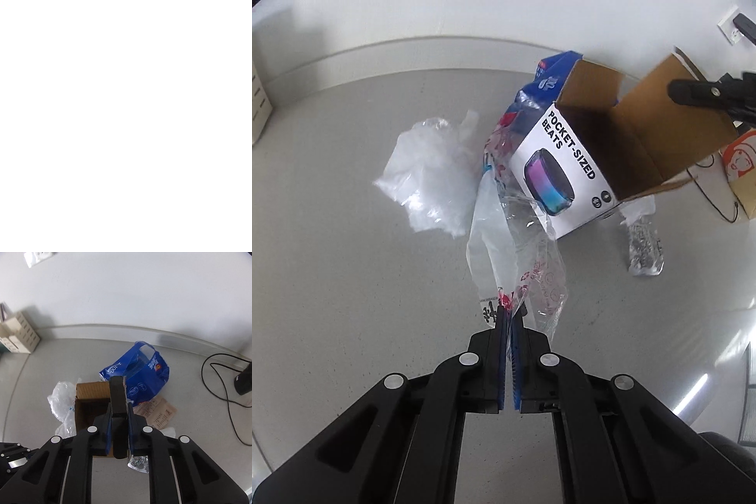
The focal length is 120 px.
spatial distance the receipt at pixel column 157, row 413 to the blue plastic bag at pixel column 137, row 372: 4 in
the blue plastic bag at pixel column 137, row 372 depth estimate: 8 in
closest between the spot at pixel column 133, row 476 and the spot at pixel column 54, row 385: the spot at pixel column 133, row 476
